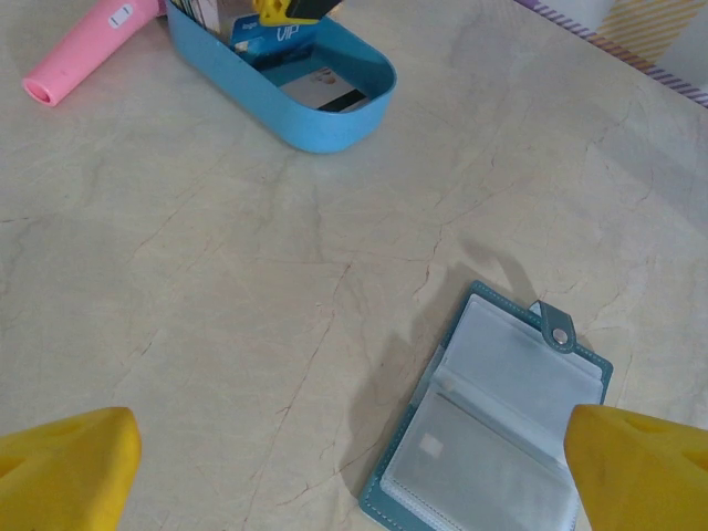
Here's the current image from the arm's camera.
Looking down the gripper's axis, the fingertips are behind the card holder at pixel <498, 444> by 9.7 centimetres.
The distance separating the cylinder at pixel <83, 51> from the fingertips is 33.0 centimetres.
To be in line with the card holder at pixel <498, 444>, the fingertips should slide 7.9 centimetres right.
Seen from the wrist camera, the card holder at pixel <498, 444> sits off the gripper axis vertically, at 11.3 centimetres down.
